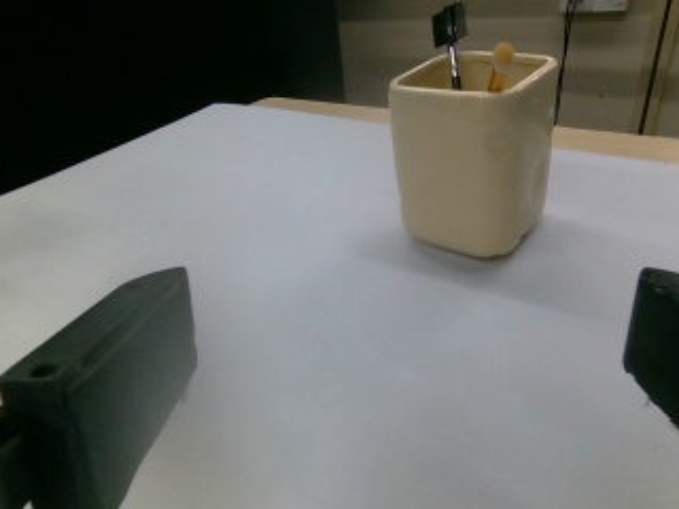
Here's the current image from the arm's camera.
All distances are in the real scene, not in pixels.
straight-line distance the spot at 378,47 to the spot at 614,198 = 149.9 cm
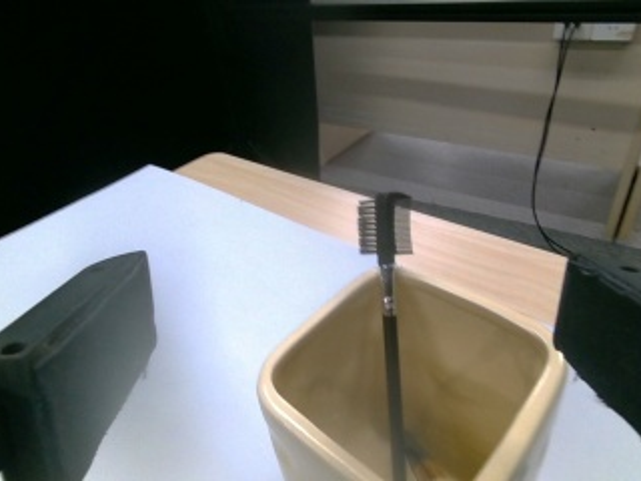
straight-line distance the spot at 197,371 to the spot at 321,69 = 152.5 cm
